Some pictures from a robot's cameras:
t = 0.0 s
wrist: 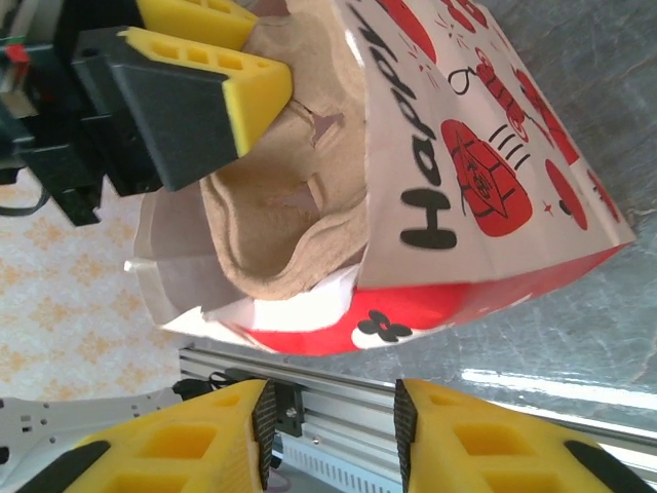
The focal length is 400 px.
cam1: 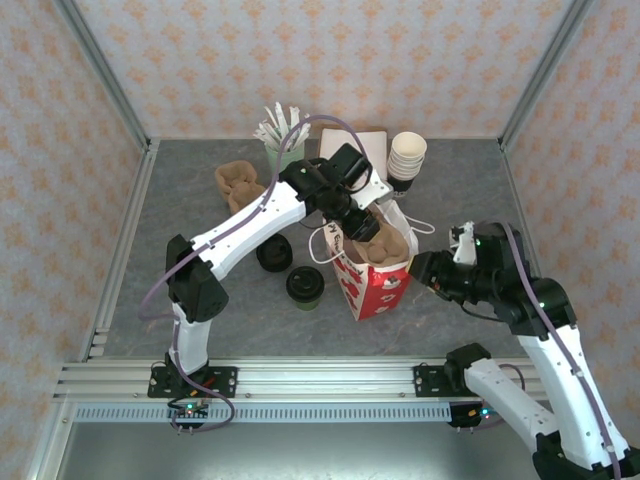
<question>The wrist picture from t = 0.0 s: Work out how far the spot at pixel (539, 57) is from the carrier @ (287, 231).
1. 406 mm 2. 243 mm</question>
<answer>2. 243 mm</answer>
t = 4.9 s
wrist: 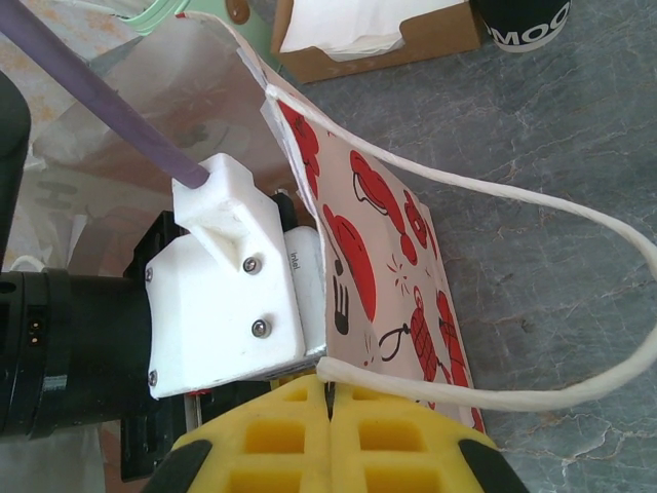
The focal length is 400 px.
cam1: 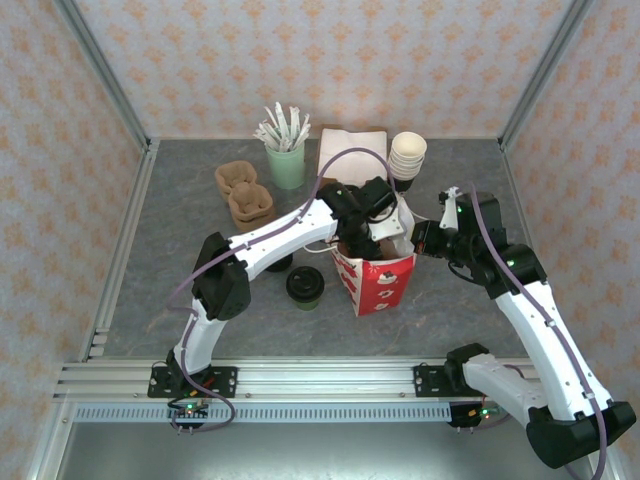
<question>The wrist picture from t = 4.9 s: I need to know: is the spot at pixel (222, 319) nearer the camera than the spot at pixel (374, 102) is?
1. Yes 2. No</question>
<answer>1. Yes</answer>
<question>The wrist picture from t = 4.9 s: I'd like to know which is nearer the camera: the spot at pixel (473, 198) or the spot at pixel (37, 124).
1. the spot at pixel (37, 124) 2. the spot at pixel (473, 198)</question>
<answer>2. the spot at pixel (473, 198)</answer>
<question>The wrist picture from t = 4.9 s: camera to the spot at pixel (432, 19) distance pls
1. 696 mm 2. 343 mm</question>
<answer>2. 343 mm</answer>
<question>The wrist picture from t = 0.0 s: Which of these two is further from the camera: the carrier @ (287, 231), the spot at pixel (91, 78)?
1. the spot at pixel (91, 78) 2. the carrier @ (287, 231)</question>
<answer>2. the carrier @ (287, 231)</answer>
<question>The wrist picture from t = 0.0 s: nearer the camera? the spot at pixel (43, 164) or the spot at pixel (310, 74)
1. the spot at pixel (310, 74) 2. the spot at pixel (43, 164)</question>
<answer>2. the spot at pixel (43, 164)</answer>
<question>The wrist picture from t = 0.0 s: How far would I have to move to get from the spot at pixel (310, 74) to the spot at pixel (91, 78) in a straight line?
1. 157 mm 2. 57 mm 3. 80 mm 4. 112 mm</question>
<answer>3. 80 mm</answer>
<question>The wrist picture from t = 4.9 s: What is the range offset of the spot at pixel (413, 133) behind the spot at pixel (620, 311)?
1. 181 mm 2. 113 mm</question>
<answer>2. 113 mm</answer>
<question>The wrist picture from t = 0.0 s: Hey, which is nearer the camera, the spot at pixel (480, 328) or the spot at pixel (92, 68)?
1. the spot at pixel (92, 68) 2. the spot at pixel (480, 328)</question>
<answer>1. the spot at pixel (92, 68)</answer>
